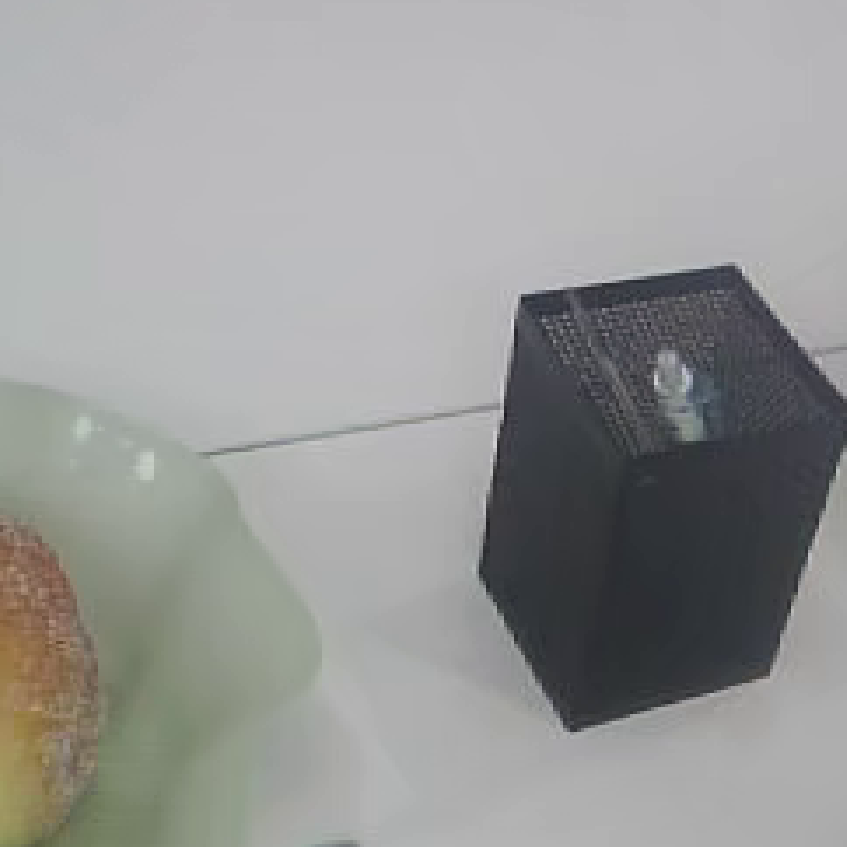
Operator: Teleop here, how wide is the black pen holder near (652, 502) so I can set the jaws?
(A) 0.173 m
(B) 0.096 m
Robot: (B) 0.096 m
